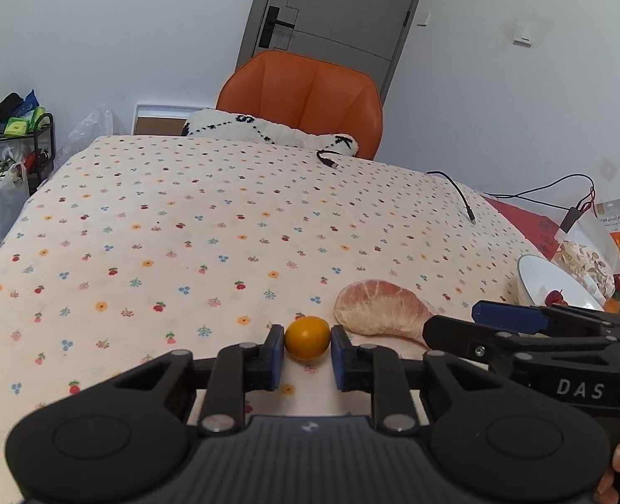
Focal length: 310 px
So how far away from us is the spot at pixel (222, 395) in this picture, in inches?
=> roughly 2.8 in
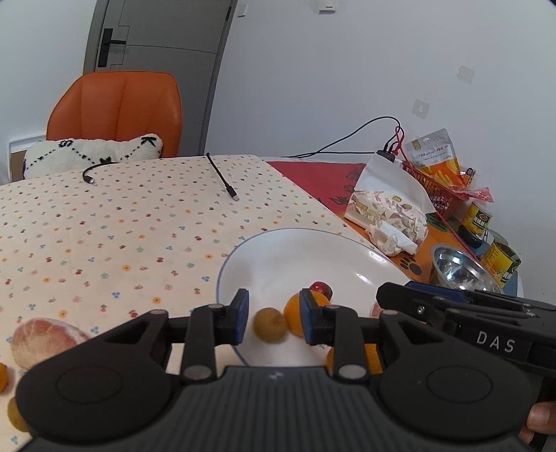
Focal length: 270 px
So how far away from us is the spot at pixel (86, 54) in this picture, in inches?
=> roughly 35.7 in
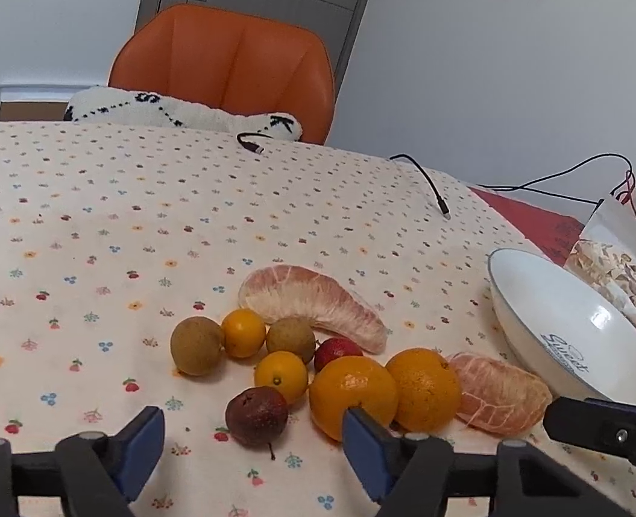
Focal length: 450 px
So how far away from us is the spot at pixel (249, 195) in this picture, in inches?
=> roughly 15.3 in
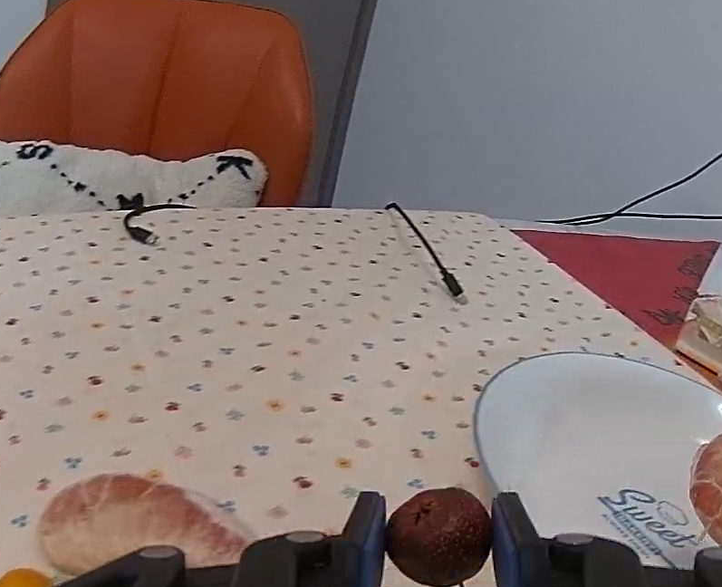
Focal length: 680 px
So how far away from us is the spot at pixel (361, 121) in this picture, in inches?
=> roughly 72.9 in
